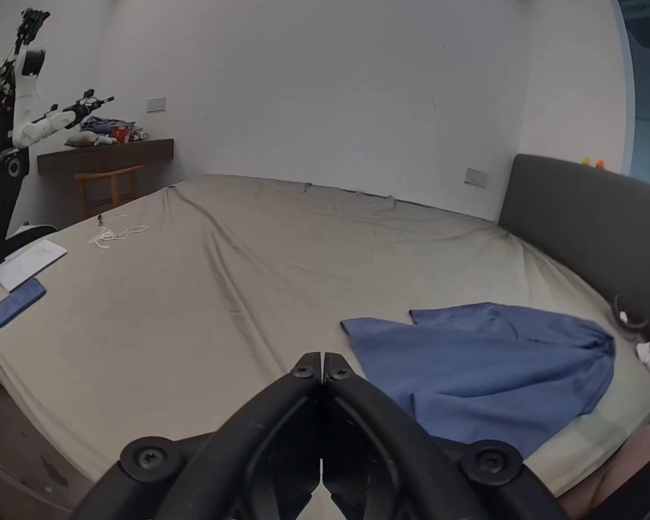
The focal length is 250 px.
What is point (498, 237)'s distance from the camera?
1.050 metres

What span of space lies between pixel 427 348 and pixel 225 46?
5.780 feet

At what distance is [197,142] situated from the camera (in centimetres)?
133.6

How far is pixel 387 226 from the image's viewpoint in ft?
2.964

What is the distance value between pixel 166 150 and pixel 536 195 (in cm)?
224.2

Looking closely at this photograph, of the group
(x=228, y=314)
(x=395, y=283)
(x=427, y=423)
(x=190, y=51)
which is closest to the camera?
(x=427, y=423)

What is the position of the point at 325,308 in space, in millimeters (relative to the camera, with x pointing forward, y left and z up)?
(430, -1, -84)

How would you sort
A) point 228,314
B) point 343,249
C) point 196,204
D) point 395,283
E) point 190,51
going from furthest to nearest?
1. point 190,51
2. point 196,204
3. point 343,249
4. point 395,283
5. point 228,314

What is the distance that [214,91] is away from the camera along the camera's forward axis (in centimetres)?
118.9

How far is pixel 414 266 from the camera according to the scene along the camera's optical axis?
62.6 centimetres

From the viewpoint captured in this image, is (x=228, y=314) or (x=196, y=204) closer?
(x=228, y=314)

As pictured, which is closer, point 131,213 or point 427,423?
point 427,423

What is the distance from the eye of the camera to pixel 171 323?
1.078 feet

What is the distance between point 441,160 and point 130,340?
1.588m

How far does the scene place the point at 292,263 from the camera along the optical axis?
0.555 m

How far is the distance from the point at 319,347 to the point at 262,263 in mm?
259

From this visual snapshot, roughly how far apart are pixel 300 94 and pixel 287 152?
35.2 cm

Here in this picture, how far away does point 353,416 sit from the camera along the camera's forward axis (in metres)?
0.070

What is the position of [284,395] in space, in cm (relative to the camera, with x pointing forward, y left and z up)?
(7.6, 1.4, -4.6)

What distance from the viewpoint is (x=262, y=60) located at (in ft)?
3.622

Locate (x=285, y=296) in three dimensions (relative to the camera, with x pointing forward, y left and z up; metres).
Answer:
(0.443, 0.070, -0.067)

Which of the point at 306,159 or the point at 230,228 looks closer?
the point at 230,228

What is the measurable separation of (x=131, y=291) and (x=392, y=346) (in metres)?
0.463
